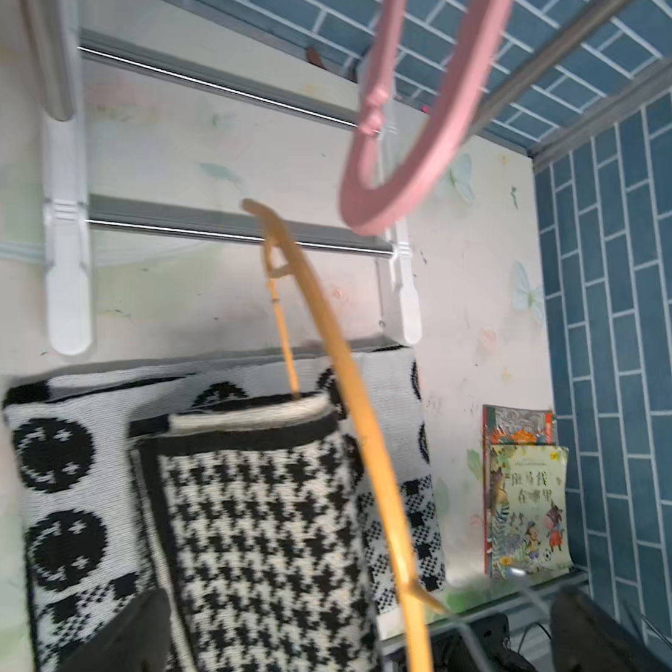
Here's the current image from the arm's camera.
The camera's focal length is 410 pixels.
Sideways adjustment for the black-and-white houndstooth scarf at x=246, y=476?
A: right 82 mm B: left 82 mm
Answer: B
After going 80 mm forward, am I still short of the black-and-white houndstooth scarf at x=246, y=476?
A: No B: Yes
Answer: B
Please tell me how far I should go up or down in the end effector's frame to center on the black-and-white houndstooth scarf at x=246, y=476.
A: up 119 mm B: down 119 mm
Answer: B
